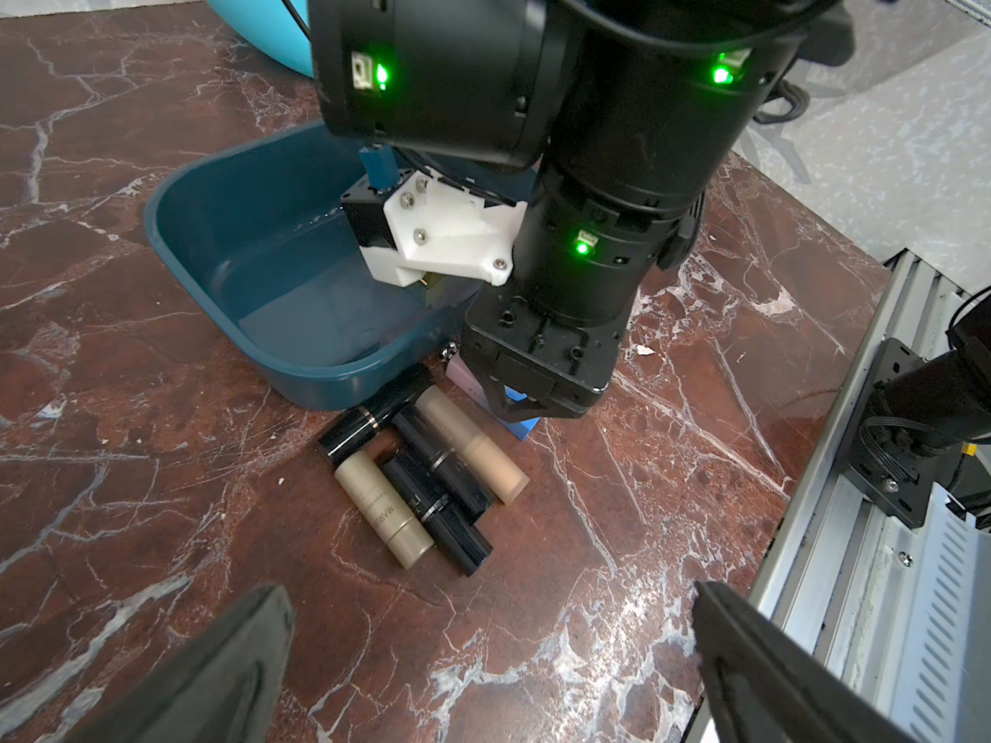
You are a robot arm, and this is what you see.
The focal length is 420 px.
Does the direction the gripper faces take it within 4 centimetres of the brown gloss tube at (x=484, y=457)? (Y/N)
N.
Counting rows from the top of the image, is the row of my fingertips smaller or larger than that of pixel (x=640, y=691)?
Smaller.
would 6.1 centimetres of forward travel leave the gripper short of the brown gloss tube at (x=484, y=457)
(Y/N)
Y.
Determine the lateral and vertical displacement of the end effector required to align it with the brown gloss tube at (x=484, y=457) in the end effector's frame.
Left by 0.2 centimetres; down by 7.3 centimetres.
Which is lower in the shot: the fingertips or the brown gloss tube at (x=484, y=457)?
The fingertips.
